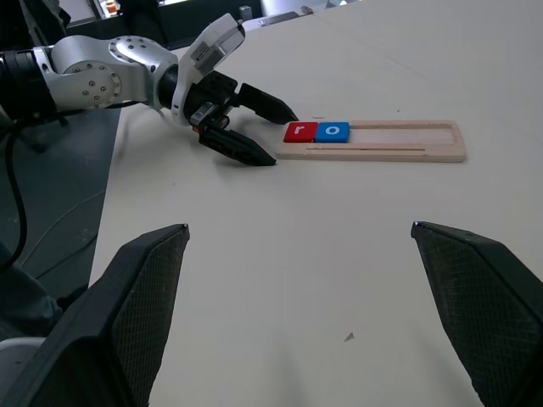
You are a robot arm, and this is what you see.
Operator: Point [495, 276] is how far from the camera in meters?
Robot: 0.068m, roughly.
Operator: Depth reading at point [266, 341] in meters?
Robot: It's 0.190m away.
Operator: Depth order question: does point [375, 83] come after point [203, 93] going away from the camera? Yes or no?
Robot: Yes.
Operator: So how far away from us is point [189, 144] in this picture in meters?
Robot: Its depth is about 0.372m.
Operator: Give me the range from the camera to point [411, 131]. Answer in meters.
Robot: I'd estimate 0.309m.
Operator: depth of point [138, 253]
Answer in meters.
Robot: Roughly 0.074m from the viewpoint.
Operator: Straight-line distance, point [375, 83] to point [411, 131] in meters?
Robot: They're about 0.116m apart.
